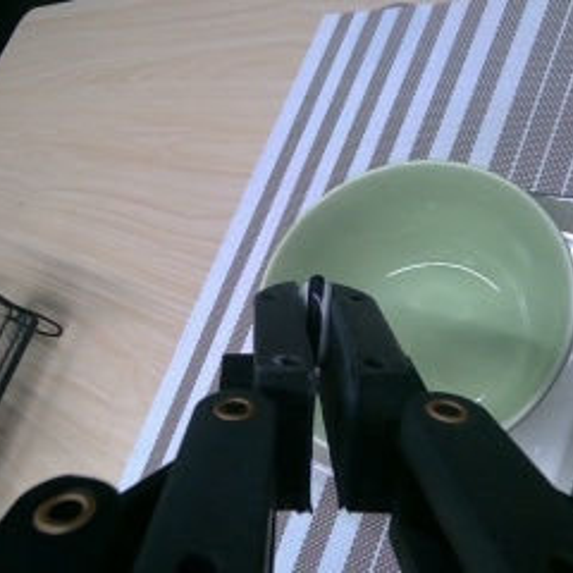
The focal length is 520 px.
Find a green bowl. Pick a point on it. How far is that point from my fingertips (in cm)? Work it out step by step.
Where the fingertips would meet: at (298, 316), depth ≈ 11.2 cm
Green bowl: at (428, 232), depth ≈ 23.4 cm
Ahead = object depth − fingertip depth = 23.4 − 11.2 = 12.2 cm
Right of the fingertips ≈ 6.8 cm
Down from the fingertips ≈ -3.1 cm
Straight-line distance = √(ahead² + right² + down²) = √(12.2² + 6.8² + (-3.1)²) = 14.3 cm
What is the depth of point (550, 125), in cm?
26.0
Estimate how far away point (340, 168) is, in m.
0.319
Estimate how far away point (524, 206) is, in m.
0.188
